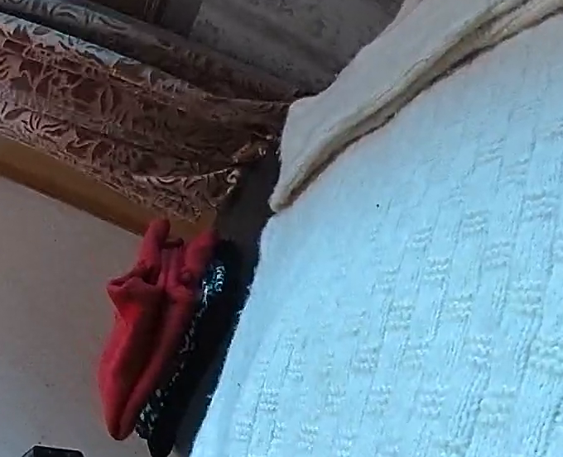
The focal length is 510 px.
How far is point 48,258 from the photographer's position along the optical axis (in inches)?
78.46

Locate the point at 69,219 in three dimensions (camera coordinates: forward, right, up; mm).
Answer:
(2077, -896, 91)

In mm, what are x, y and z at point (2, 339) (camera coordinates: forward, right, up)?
(1817, -1118, -339)

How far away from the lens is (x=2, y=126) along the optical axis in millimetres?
1007

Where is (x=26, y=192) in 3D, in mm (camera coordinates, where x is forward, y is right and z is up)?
(2028, -1080, 226)

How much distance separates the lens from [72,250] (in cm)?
204.6

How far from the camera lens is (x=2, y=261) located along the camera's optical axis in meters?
1.904

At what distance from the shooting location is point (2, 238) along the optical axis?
192.9cm

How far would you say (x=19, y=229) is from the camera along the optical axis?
1974mm

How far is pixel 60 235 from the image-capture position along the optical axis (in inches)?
80.43

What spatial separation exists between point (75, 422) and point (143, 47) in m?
1.584

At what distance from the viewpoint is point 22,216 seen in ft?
6.541

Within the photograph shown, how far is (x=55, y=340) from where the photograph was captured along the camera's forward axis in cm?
191.4
